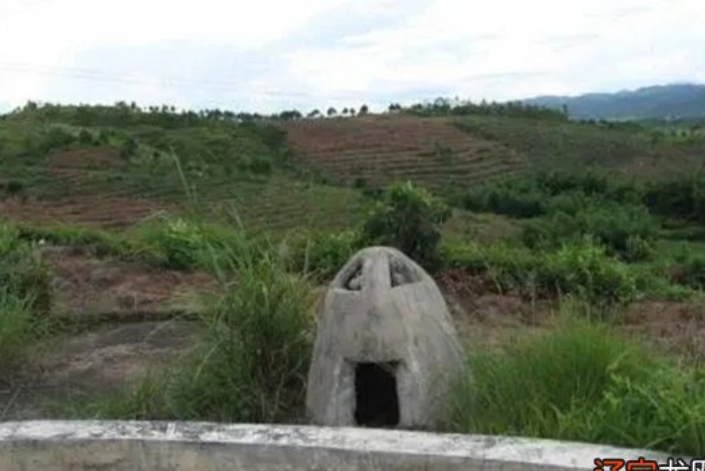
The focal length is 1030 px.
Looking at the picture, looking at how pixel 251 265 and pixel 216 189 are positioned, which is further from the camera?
pixel 216 189

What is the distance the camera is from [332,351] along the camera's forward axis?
3.28 meters

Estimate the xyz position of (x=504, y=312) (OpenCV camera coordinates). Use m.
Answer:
(0.86, 0.43, 5.83)

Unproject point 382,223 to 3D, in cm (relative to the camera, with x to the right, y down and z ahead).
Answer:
(21, -9, 742)

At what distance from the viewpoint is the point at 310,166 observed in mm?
25747

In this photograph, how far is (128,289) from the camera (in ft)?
23.0

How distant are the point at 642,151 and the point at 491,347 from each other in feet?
89.9

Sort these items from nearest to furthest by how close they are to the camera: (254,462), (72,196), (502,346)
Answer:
1. (254,462)
2. (502,346)
3. (72,196)

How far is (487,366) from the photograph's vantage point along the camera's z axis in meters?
3.15

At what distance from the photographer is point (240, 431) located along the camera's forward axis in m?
2.85

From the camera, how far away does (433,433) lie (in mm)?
2793

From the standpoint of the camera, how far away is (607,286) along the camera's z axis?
6.96 m

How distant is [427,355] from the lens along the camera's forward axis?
3.30 m

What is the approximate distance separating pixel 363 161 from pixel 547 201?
5743 mm

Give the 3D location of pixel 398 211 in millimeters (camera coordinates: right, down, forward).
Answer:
(323, -171, 7287)

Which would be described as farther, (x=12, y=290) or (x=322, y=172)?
(x=322, y=172)

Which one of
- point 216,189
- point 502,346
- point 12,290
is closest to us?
point 502,346

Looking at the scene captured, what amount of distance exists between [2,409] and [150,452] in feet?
4.78

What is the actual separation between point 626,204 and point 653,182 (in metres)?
2.05

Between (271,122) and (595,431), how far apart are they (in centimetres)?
2827

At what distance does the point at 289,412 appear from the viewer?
11.4ft

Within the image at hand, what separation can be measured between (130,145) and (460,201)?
24.8 feet

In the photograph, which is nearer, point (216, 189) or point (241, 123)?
point (216, 189)
